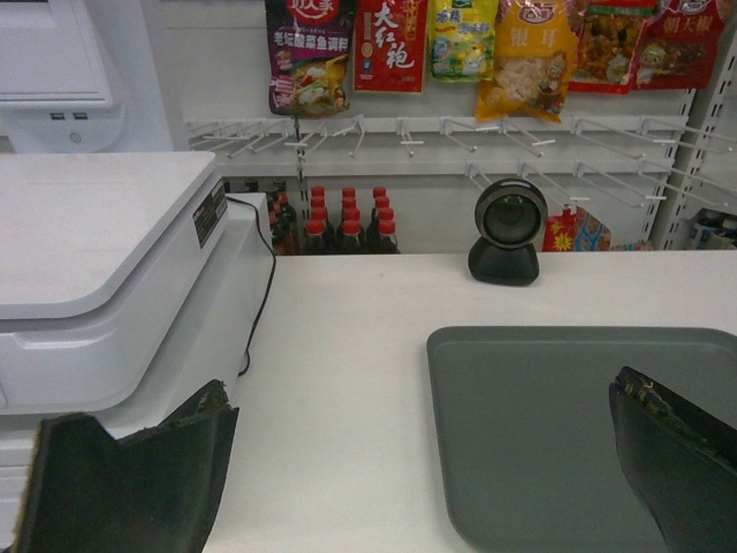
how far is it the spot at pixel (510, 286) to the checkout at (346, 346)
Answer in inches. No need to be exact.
10

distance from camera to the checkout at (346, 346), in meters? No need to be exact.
0.51

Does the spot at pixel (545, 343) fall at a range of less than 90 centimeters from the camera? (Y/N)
Y

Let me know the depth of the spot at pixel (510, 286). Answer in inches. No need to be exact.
24

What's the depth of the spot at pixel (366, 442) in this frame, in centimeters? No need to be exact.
39

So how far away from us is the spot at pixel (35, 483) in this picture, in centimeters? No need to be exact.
5

